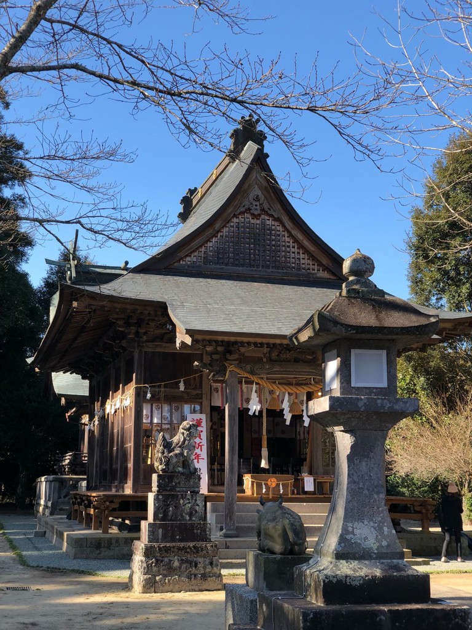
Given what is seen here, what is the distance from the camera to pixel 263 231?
55.0 ft

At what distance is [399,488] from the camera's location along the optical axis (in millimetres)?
20656

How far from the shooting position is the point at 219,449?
52.6ft

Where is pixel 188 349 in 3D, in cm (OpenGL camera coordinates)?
(-95, -70, -1402)

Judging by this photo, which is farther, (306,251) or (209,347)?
(306,251)

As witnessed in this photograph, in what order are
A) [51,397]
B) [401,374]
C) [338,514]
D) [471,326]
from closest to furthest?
[338,514] < [471,326] < [401,374] < [51,397]

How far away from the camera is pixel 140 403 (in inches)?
545

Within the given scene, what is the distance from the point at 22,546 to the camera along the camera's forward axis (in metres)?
14.8

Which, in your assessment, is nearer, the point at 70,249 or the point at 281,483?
the point at 70,249

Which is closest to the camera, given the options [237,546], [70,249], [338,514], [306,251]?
[338,514]

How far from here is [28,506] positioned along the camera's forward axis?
28.3 m

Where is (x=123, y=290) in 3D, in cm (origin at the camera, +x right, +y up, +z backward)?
(-215, 47, -1322)

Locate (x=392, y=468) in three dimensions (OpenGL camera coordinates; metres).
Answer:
(4.53, -4.44, -20.06)

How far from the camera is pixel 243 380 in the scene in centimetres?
1434

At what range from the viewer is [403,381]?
70.0 feet

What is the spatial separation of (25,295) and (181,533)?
65.0 feet

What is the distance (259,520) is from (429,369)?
15.7 m

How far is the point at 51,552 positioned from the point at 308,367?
6176 millimetres

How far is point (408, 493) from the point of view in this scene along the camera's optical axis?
20516 mm

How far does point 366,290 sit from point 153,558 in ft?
16.9

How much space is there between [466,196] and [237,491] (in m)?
11.2

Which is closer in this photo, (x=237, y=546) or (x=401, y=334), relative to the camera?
(x=401, y=334)

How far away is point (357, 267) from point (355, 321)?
0.59 meters
